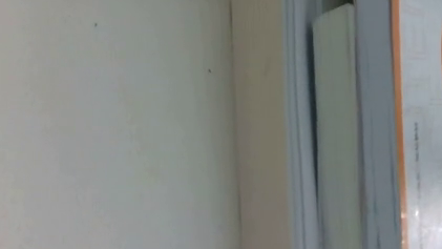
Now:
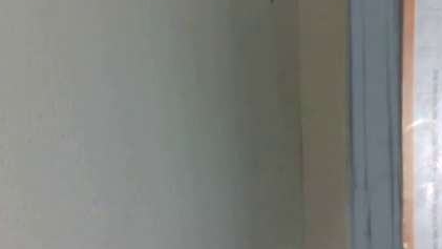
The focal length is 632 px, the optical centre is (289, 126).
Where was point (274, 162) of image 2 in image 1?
[211, 222]
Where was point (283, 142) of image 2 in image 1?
[220, 203]
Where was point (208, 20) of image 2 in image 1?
[148, 90]
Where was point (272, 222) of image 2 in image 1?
out of view
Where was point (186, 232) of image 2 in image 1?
out of view
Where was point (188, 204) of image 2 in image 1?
out of view
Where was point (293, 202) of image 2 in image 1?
out of view
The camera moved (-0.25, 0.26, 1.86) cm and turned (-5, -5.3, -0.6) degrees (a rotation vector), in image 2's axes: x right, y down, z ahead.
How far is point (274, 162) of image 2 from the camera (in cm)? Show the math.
Match in image 1: (211, 222)
Lens distortion: small
With the camera's turn undone = (211, 222) rotated by (5, 5.3, 0.6) degrees = (270, 165)
Parallax in x = 270 - 274 = -4 px, too small to triangulate
Estimated depth ≈ 27.9 cm
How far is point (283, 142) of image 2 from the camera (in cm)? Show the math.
Match in image 1: (220, 203)
Lens distortion: small
With the camera's turn undone = (220, 203) rotated by (5, 5.3, 0.6) degrees = (279, 147)
Parallax in y = 147 - 142 = 5 px, too small to triangulate
Estimated depth ≈ 28.5 cm
